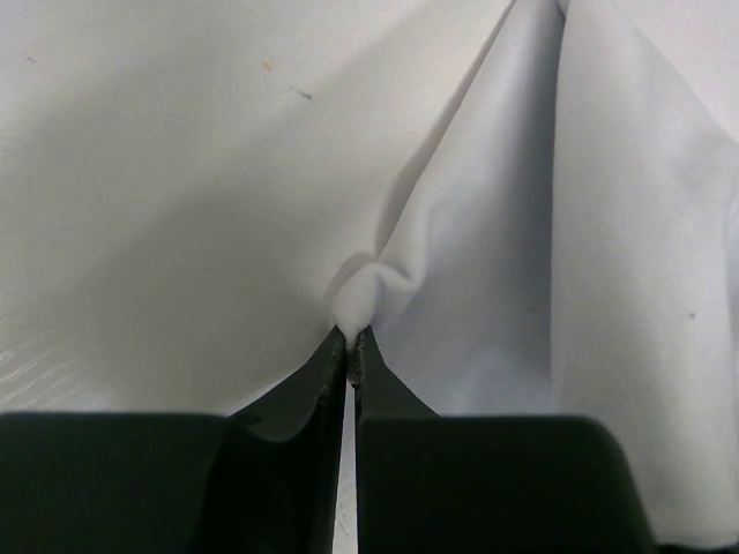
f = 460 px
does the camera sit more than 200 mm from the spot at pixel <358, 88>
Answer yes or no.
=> no
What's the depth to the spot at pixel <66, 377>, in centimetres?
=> 11.2 cm
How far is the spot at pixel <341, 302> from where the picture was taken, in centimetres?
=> 14.2 cm
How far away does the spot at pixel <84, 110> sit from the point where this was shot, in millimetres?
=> 99 mm
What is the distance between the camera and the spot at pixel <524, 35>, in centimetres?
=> 14.4 cm
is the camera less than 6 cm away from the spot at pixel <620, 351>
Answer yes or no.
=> no
